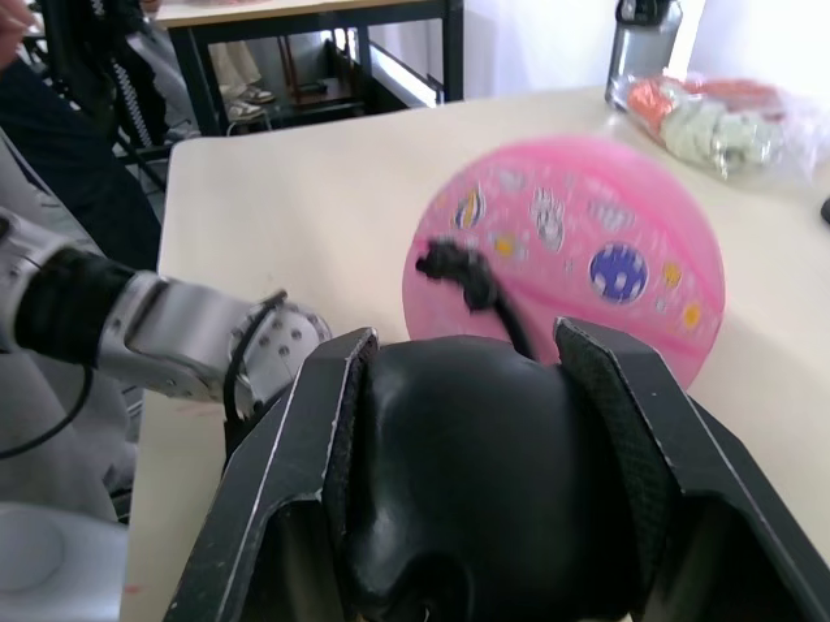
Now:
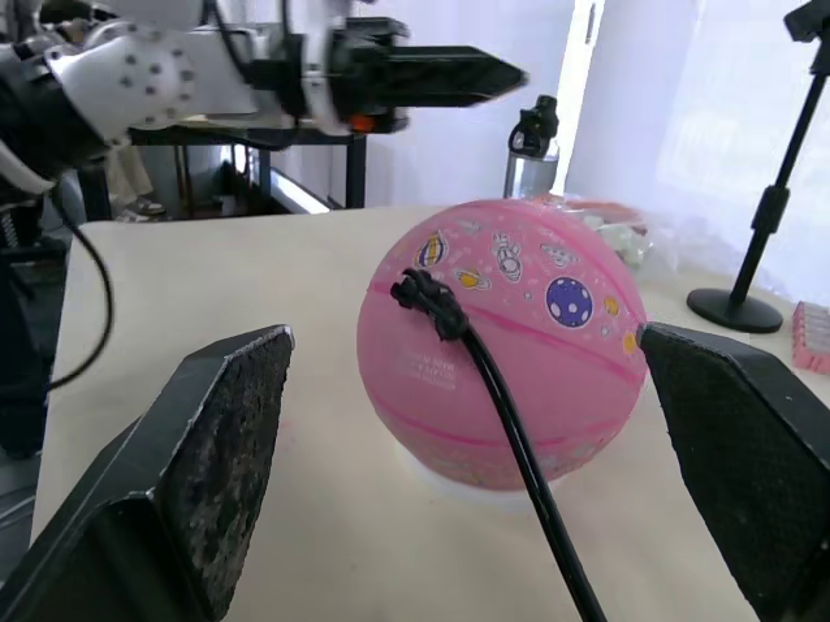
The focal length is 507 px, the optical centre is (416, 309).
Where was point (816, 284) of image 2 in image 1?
out of view
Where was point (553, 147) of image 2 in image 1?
[675, 11]
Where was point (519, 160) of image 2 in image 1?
[628, 34]
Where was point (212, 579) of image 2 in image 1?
on the gripper
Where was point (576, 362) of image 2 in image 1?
hidden
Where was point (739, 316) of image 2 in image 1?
out of view
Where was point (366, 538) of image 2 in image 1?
hidden
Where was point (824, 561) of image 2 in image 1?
on the gripper
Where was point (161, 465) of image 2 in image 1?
on the gripper
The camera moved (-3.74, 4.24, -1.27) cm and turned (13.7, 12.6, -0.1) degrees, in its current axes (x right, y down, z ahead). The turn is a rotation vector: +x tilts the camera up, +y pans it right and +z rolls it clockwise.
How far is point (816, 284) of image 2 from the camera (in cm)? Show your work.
Match in image 1: out of view, so can't triangulate
Depth by eye ≈ 63.6 cm
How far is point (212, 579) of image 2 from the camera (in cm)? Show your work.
Match in image 1: it moves with the camera, so can't triangulate
Depth by eye ≈ 6.5 cm
